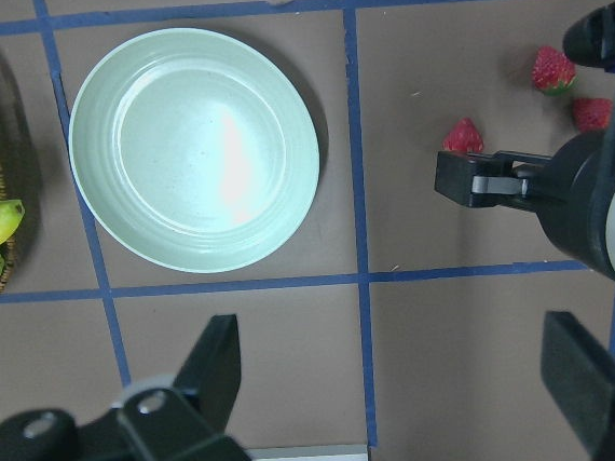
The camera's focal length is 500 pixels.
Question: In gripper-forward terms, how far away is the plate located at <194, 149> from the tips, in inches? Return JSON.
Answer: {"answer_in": 10.6}

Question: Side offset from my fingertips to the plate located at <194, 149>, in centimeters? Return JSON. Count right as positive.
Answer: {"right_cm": -15.0}

